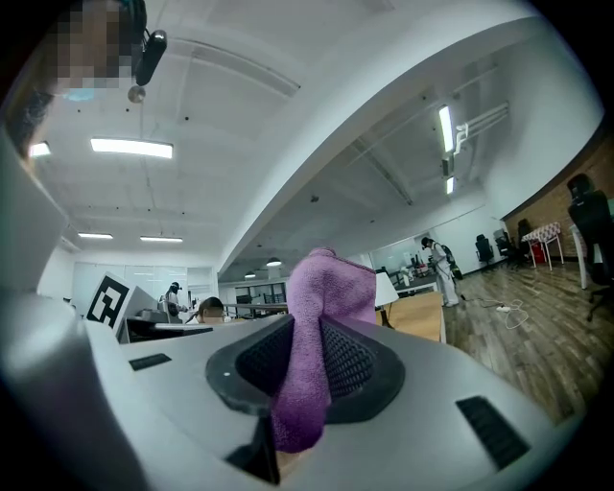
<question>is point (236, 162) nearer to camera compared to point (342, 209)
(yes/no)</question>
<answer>Yes</answer>
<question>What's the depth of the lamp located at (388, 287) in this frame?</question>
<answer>Approx. 76 centimetres</answer>
